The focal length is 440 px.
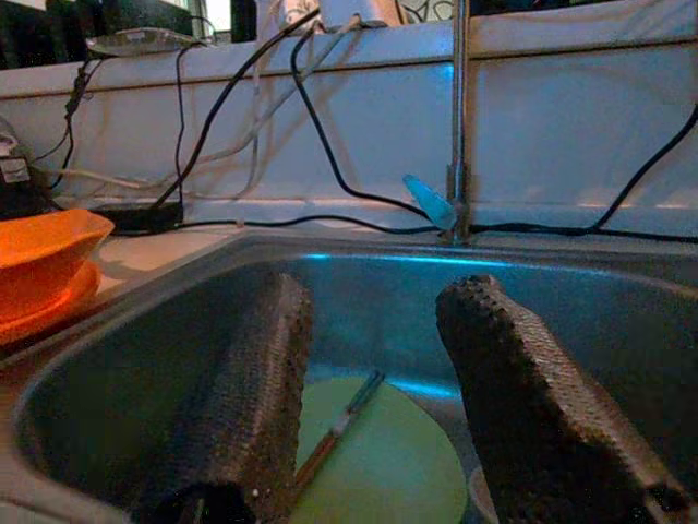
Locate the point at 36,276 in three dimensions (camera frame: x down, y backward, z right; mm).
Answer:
(14, -321, -229)

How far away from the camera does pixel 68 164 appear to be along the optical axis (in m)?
0.699

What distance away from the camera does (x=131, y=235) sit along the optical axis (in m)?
0.590

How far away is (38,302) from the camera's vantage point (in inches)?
13.11

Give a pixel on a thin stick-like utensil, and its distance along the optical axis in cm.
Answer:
(337, 426), 43.7 cm

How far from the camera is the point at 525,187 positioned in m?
0.492

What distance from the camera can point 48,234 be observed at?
432mm

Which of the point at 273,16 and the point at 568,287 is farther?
the point at 273,16

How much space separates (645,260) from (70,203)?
79.5 centimetres

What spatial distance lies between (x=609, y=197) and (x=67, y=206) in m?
0.771

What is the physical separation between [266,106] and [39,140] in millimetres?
429

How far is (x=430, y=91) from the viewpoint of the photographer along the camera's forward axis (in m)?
0.472

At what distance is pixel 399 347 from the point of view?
482mm

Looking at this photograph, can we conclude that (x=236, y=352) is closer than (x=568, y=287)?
Yes

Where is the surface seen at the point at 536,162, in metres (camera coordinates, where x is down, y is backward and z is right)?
(-0.104, -0.476, 0.205)

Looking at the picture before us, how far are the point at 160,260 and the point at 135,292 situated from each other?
0.323ft

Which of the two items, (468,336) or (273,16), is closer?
(468,336)

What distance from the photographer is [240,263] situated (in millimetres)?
468
